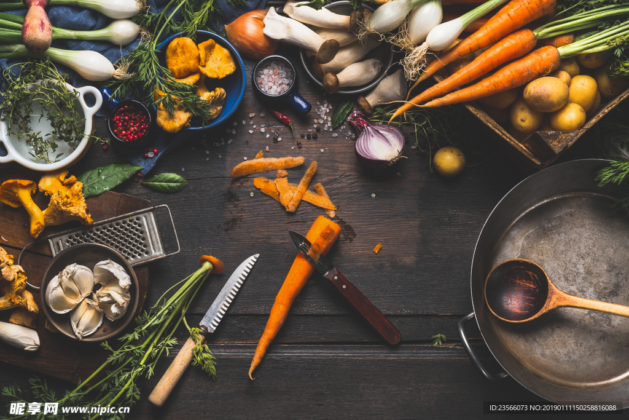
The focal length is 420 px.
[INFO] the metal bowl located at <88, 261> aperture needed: 9.9 cm
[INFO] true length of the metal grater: 13.7 cm
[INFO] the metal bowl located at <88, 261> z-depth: 44.1 cm
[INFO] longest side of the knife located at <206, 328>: 19.3 cm
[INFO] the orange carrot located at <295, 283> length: 18.4 cm
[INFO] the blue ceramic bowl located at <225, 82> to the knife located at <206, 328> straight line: 26.7 cm
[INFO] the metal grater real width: 5.4 cm
